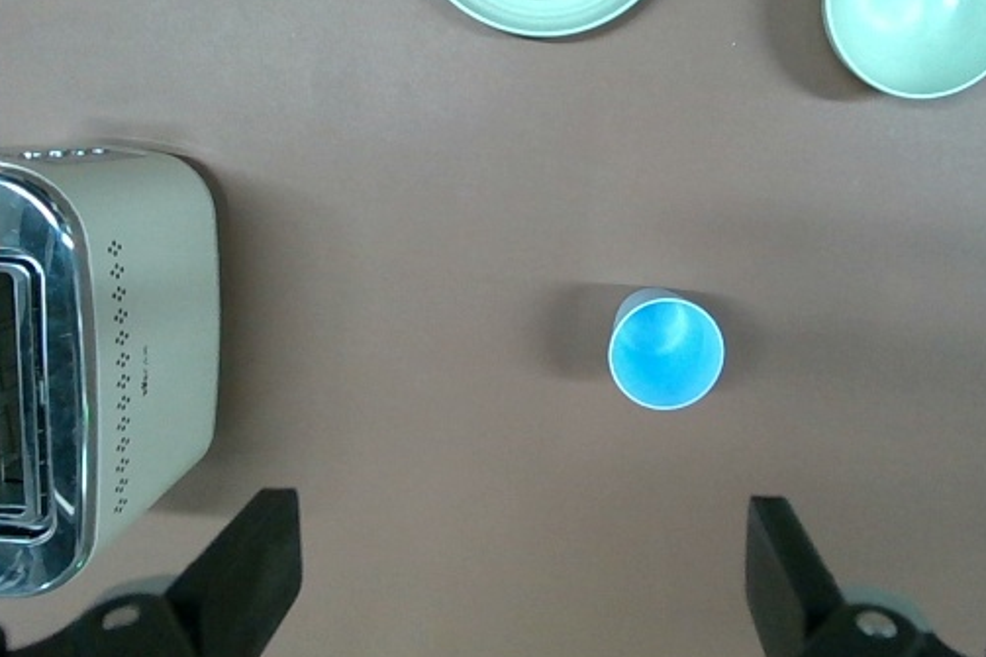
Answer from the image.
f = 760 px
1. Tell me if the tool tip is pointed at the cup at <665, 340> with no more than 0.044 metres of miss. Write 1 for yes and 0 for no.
0
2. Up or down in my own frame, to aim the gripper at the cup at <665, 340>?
down
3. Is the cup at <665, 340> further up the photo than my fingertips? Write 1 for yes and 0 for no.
1
